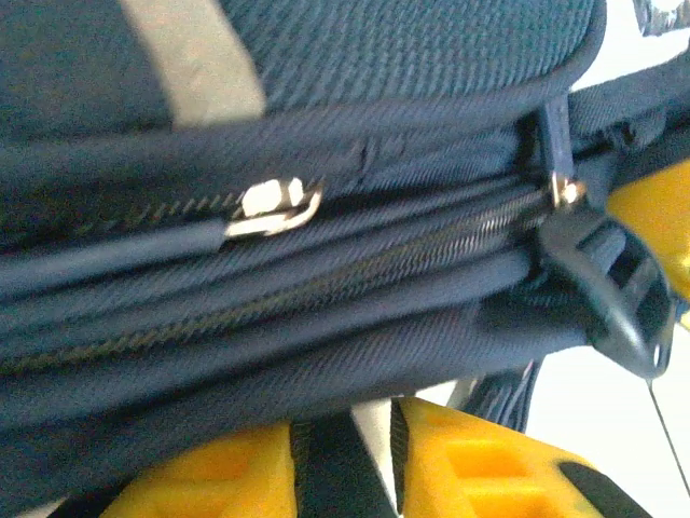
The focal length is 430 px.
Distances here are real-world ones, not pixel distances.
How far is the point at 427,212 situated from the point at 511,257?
2.1 cm

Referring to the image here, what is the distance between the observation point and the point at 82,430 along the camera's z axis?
2.56 inches

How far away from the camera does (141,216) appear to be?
0.211 feet

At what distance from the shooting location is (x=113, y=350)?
2.58 inches

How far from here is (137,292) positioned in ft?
0.215

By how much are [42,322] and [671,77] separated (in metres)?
0.156

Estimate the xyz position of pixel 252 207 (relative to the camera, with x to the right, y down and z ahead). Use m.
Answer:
(-0.015, -0.009, 0.070)

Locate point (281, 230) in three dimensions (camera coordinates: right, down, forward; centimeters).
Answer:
(-1.0, -0.5, 7.3)

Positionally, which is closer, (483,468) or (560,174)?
(483,468)

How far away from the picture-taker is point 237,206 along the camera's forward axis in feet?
0.227

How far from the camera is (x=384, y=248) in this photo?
80 millimetres

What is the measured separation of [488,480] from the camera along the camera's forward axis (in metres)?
0.060

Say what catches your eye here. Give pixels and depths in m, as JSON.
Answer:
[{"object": "closed zip", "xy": [377, 264], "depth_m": 0.079}]

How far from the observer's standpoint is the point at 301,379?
0.232 ft

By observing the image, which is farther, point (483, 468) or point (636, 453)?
point (636, 453)

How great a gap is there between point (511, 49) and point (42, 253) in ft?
0.277

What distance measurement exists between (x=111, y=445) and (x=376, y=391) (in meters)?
0.043
